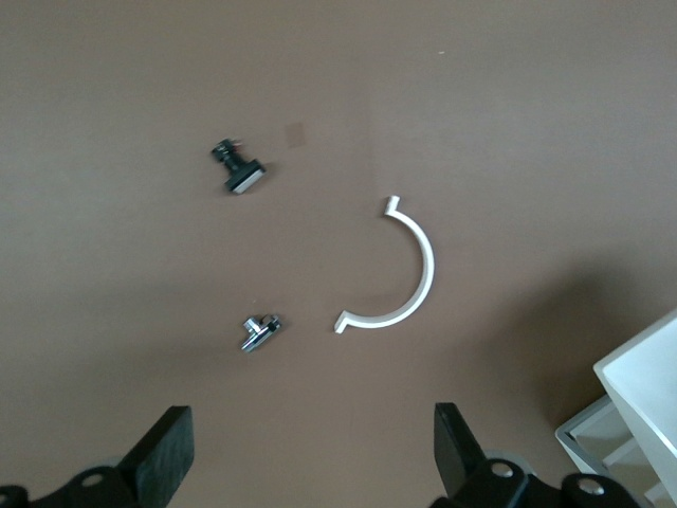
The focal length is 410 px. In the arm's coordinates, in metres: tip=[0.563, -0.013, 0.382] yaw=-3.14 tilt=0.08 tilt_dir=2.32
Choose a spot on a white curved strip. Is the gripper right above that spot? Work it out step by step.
White curved strip: pixel (405, 311)
Spot straight below the gripper: (319, 264)
Gap right in the picture ≈ 0.113 m
Gap up in the picture ≈ -0.064 m
Picture right, in the arm's axes = (cos(yaw), sin(yaw)) = (cos(-3.14), sin(-3.14)) = (-1.000, -0.002)
Picture up, in the arm's axes = (-sin(yaw), cos(yaw)) = (0.002, -1.000)
Move = gap right × picture right + gap up × picture up = 0.113 × (-1.000, -0.002) + (-0.064) × (0.002, -1.000) = (-0.113, 0.064) m
Target = tip + move = (0.563, -0.013) + (-0.113, 0.064) = (0.450, 0.051) m
Length of the move = √((-0.113)² + 0.064²) = 0.130 m
Lined up (within 0.02 m)? 0.130 ≥ 0.02, so no
